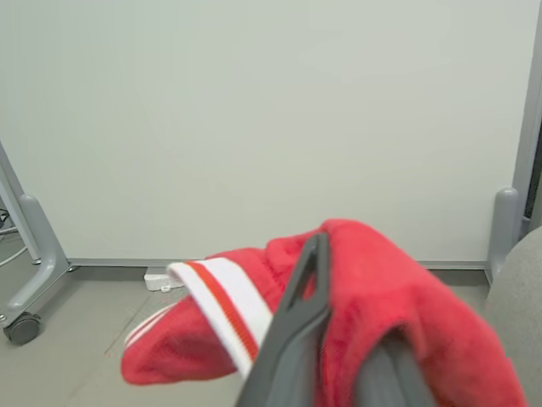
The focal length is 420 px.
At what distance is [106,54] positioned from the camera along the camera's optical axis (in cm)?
73.3

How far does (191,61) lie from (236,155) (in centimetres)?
17.0

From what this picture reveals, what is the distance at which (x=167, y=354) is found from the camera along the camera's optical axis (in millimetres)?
112

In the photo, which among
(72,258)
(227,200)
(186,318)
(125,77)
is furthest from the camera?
(72,258)

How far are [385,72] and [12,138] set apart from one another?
71.0cm

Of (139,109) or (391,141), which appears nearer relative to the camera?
(391,141)

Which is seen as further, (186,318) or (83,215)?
(83,215)

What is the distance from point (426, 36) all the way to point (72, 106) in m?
0.617

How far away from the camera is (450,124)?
2.102ft

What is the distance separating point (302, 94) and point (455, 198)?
1.060 feet

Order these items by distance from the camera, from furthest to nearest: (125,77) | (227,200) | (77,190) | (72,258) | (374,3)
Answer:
(72,258), (77,190), (227,200), (125,77), (374,3)

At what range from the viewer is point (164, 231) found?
0.896m

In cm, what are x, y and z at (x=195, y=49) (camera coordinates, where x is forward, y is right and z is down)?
(69.1, -11.7, -24.1)

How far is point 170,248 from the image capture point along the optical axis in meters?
0.914

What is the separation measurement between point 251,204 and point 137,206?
0.777 ft

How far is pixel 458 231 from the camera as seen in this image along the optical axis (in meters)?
0.731

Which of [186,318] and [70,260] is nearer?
[186,318]

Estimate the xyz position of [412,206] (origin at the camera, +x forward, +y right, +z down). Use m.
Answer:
(0.730, 0.256, 0.006)

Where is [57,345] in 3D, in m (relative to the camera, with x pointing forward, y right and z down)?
(0.868, -0.419, 0.281)

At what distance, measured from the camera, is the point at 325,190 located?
2.480 ft

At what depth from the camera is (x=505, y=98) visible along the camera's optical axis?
601mm

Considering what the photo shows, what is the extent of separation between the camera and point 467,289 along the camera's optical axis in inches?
31.09

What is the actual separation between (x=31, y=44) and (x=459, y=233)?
81.1cm
